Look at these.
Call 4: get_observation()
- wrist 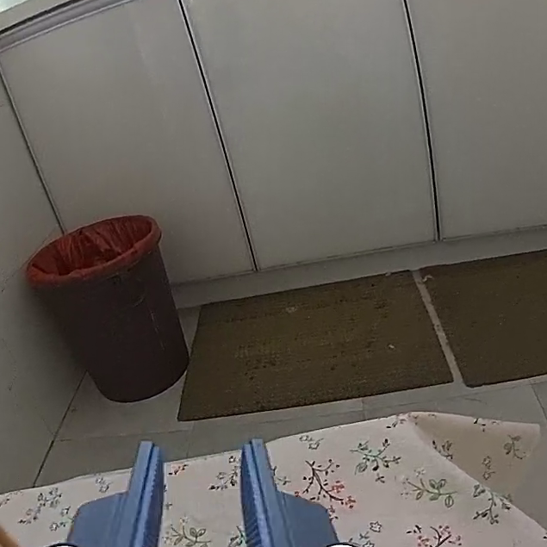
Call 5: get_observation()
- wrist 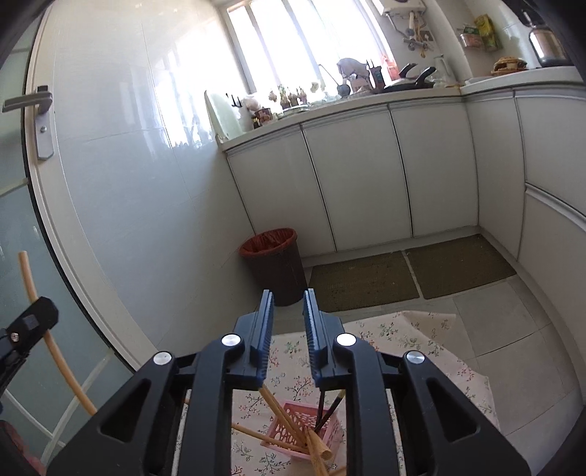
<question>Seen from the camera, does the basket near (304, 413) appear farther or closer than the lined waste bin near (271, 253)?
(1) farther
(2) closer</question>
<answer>2</answer>
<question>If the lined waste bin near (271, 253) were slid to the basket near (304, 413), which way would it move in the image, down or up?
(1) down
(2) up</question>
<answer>1</answer>
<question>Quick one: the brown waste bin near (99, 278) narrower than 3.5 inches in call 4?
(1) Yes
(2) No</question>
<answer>2</answer>
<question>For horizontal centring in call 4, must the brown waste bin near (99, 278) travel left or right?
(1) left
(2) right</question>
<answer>2</answer>
